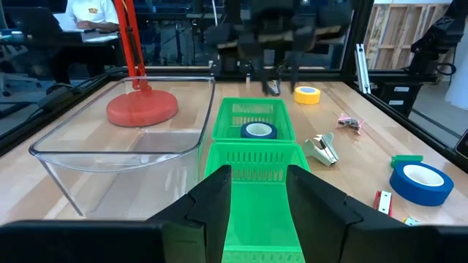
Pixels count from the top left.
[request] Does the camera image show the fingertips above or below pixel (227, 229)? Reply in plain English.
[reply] In the camera image, the fingertips are above pixel (227, 229).
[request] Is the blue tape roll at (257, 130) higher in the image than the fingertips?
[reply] Yes.
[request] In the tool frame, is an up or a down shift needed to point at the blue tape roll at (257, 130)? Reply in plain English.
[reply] For pointing at the blue tape roll at (257, 130), the required vertical shift in the gripper's own frame is down.
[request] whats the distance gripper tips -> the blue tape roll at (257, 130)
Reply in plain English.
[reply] The blue tape roll at (257, 130) sits 29.9 cm from the gripper's fingertips.
